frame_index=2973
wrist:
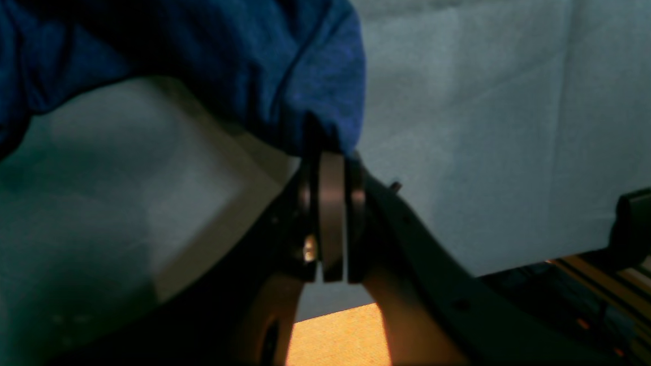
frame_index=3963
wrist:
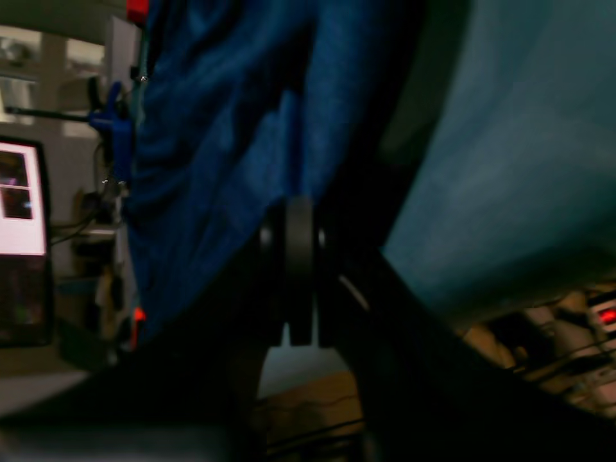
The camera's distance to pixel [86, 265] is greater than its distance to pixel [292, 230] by 123.6 centimetres.
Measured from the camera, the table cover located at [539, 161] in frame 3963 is 7.6 centimetres away.
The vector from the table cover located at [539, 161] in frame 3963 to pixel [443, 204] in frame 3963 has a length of 2.4 centimetres.
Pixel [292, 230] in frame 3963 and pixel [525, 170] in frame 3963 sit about 5.6 centimetres from each other.
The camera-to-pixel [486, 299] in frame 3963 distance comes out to 9.3 centimetres.
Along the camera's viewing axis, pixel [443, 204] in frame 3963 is 9.3 centimetres out.
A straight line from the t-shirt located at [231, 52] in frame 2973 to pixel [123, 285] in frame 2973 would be 12.8 centimetres long.
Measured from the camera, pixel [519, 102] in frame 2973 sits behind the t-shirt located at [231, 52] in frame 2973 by 5.5 centimetres.
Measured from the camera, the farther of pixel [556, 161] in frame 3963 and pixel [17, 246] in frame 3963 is pixel [17, 246] in frame 3963.
